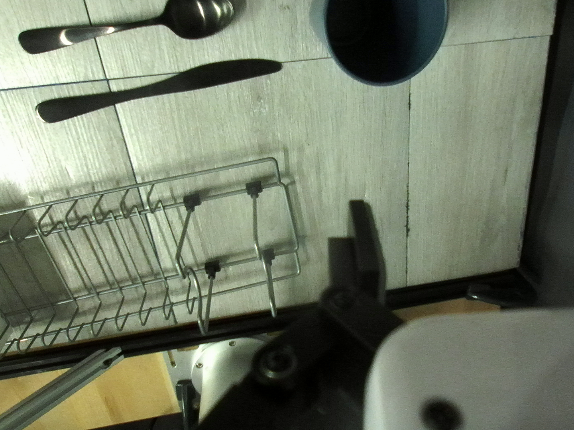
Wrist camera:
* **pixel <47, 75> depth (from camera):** 421 mm.
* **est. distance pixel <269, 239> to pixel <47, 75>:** 278 mm.
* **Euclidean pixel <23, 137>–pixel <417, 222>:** 441 mm.
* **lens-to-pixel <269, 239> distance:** 522 mm.
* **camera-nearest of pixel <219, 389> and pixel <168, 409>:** Pixel <219, 389>.
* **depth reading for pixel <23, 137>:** 444 mm.
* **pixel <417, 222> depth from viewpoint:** 533 mm.
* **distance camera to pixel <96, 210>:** 485 mm.
